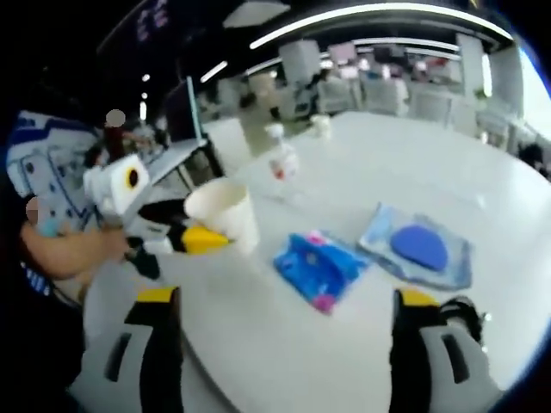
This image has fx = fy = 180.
Determine the distance from the light-blue pouch seen at (417, 248) to the blue packet seen at (317, 266).
Options: 52.9 centimeters | 29.9 centimeters | 16.9 centimeters

16.9 centimeters

What is the range offset of pixel (313, 153) behind the light-blue pouch seen at (417, 248)?
Options: 36.3 centimeters | 60.3 centimeters

36.3 centimeters

Please tell me the depth of the blue packet seen at (317, 266) as seen from the camera.
Options: 17.8 centimeters | 40.4 centimeters | 60.9 centimeters | 26.8 centimeters

26.8 centimeters

i need the depth for pixel (268, 107)
Options: 495.2 centimeters | 705.4 centimeters

495.2 centimeters

